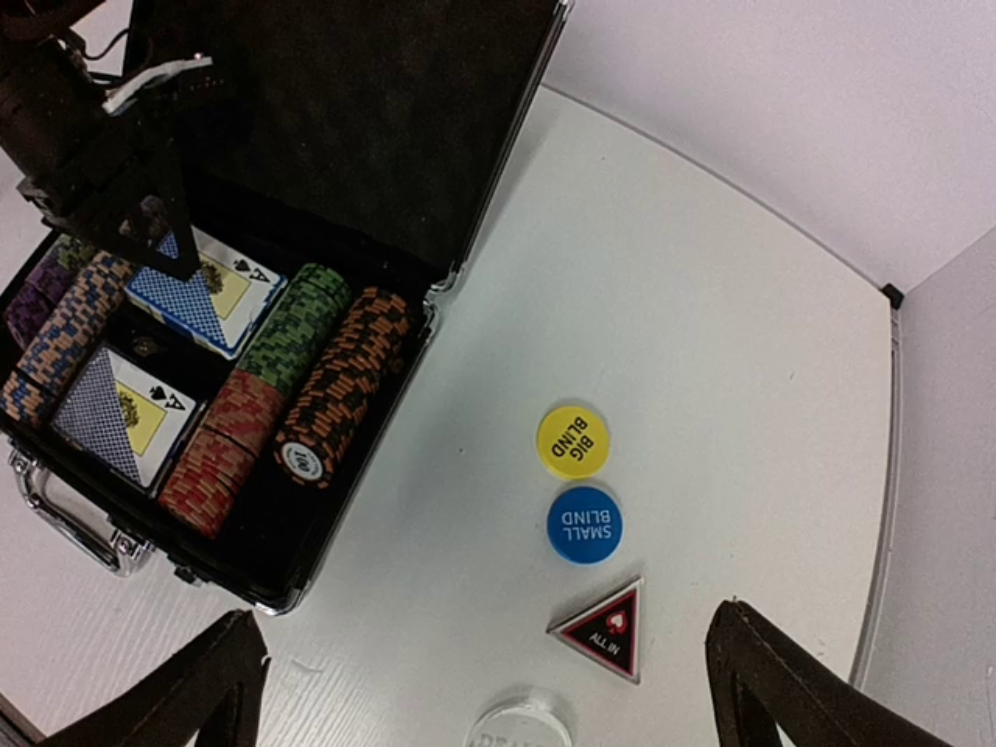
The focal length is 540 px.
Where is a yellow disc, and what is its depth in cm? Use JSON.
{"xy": [571, 439], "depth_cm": 34.7}
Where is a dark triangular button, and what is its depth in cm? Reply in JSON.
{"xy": [603, 631], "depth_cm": 29.6}
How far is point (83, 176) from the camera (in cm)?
19.1
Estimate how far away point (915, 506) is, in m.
0.37
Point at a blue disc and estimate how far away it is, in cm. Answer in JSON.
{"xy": [585, 520], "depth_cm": 32.7}
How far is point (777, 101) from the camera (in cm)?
42.8
